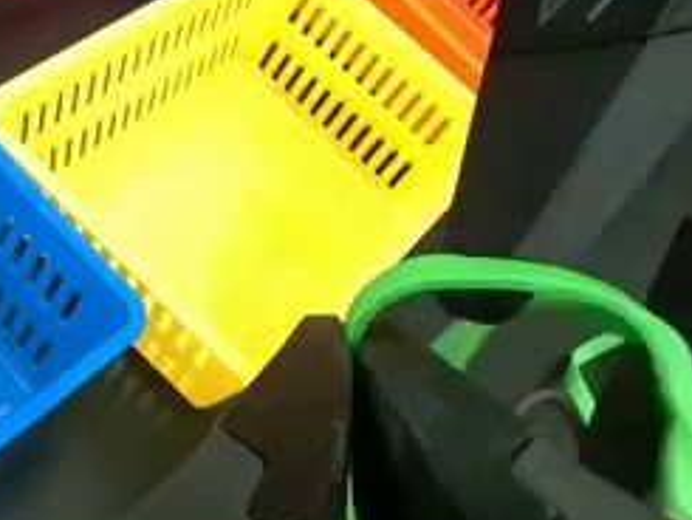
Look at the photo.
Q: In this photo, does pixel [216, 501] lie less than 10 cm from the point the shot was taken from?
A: yes
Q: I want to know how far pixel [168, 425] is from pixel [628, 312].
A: Around 19.3 cm, point to point.
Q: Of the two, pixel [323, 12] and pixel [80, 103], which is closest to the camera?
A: Going with pixel [80, 103].
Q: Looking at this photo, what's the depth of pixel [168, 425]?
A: About 27.9 cm.
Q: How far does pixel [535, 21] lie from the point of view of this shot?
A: 12.1 cm.
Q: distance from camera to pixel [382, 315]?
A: That's 10.7 cm.
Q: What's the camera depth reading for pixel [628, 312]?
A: Roughly 11.3 cm from the viewpoint.
